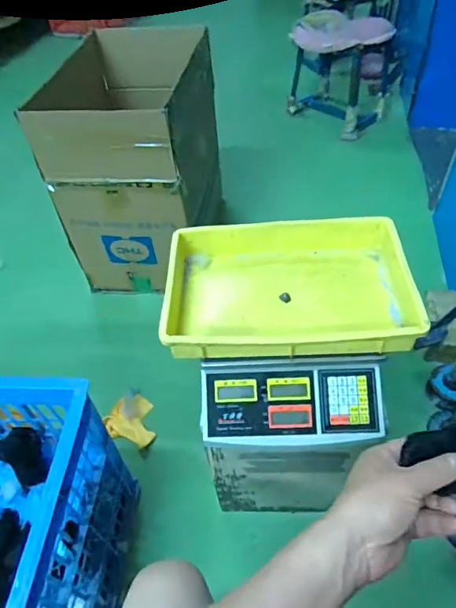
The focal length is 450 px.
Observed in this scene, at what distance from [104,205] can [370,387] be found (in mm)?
839

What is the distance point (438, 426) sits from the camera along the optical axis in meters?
1.071

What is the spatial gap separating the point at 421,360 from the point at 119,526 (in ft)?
2.708

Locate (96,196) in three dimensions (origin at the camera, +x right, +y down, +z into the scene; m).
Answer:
(-0.341, -0.278, 1.160)

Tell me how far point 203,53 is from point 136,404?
100.9cm

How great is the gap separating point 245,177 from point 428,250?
3.124 ft

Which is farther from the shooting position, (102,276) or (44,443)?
(102,276)

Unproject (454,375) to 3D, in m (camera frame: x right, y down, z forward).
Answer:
(0.543, 0.173, 1.077)

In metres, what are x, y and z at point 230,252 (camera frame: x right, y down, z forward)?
(0.005, -0.090, 0.785)

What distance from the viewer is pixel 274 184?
2147 millimetres

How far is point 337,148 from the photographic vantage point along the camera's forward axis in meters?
2.054

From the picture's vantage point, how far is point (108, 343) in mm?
1384

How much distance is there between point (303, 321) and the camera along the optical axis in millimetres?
677

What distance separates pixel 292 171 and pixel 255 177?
17.7cm

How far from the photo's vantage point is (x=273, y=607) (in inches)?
12.42

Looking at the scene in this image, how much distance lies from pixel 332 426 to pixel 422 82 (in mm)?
1831

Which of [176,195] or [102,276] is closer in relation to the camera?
[176,195]

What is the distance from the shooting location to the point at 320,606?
0.329 m

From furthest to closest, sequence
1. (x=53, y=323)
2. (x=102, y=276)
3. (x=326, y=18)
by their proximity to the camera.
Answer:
(x=53, y=323) > (x=326, y=18) > (x=102, y=276)

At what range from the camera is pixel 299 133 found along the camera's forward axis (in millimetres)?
2108

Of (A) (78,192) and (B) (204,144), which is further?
(B) (204,144)

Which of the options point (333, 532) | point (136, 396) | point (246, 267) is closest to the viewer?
point (333, 532)

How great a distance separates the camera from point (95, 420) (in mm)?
778
